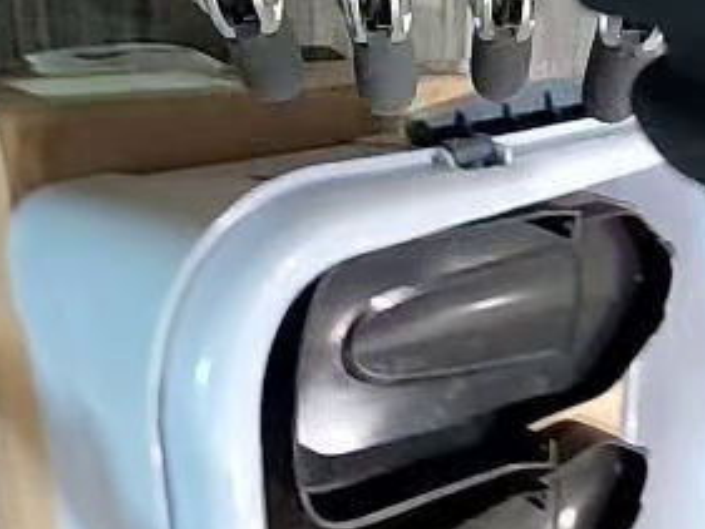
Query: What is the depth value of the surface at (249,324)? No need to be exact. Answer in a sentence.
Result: The range from the camera to the surface at (249,324) is 19 centimetres.
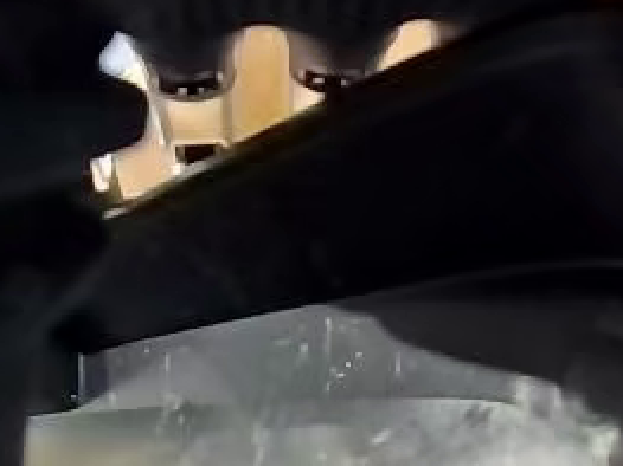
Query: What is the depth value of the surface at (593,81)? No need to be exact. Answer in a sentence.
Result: The range from the camera to the surface at (593,81) is 10 centimetres.
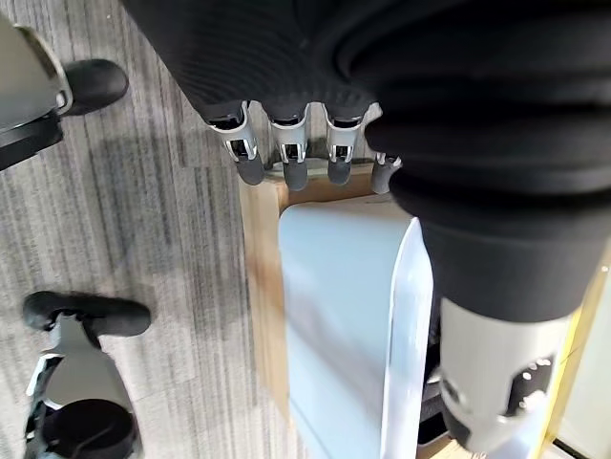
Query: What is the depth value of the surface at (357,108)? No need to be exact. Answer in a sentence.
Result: The range from the camera to the surface at (357,108) is 11 centimetres.
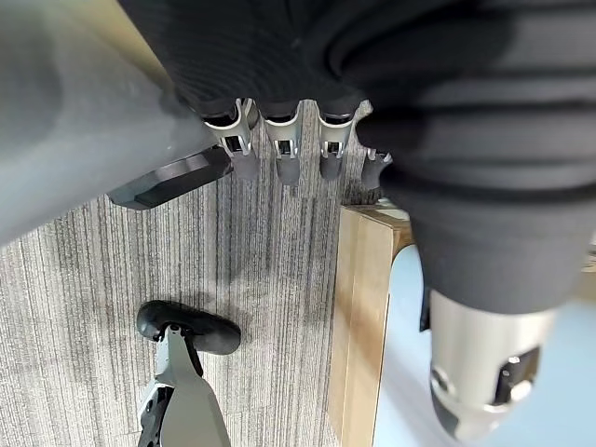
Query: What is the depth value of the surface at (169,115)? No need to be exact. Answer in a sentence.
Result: The range from the camera to the surface at (169,115) is 14 centimetres.
